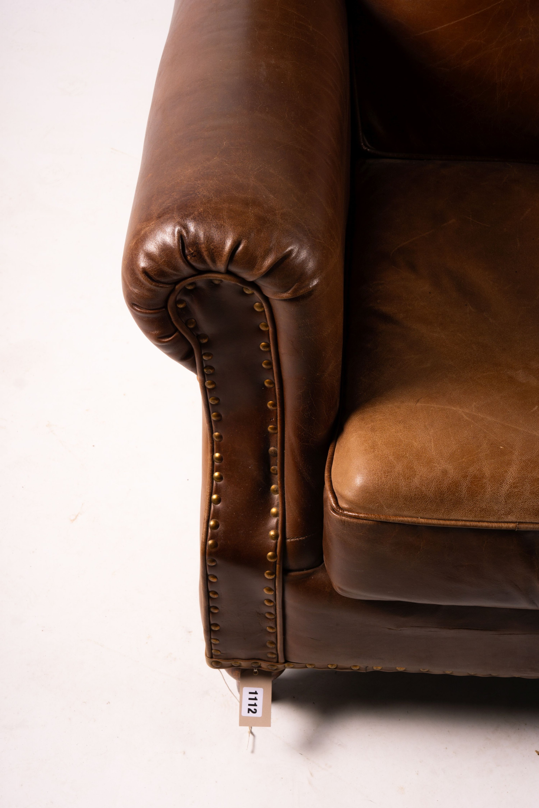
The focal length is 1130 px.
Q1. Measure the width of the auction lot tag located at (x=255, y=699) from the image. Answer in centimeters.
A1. 3.9 cm

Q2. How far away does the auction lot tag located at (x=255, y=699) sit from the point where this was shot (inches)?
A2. 55.2 in

